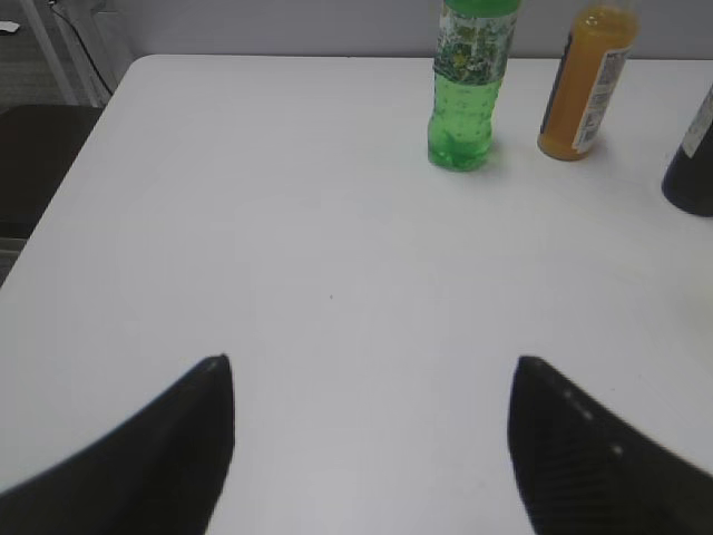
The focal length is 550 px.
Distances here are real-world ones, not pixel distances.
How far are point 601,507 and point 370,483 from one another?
0.244 m

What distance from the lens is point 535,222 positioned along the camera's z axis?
450 millimetres

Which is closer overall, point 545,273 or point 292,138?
point 545,273

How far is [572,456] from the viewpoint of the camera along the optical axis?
0.294ft

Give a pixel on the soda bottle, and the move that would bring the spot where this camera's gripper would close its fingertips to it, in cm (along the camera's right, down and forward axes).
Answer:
(467, 94), offset (8.4, -15.7, 31.0)

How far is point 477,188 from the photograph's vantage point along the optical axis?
47.6 cm

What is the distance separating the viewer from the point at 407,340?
1.208 feet

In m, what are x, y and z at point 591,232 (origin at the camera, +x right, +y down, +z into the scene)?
(0.189, -0.014, 0.444)

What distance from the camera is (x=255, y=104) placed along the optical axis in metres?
0.557

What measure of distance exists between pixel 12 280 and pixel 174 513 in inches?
14.76

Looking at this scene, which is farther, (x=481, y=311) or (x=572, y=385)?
(x=481, y=311)

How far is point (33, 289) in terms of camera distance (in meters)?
0.388

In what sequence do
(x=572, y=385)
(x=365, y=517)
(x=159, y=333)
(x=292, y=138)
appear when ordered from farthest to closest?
(x=292, y=138) → (x=159, y=333) → (x=365, y=517) → (x=572, y=385)

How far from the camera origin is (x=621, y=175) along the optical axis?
49.5 cm

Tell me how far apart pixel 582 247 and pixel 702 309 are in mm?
90

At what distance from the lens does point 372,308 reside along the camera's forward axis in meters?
0.386

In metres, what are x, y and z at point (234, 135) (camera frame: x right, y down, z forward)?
(-0.116, -0.108, 0.521)

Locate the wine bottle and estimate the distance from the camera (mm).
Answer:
[691,167], 437 mm

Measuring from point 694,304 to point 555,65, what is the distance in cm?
34.2
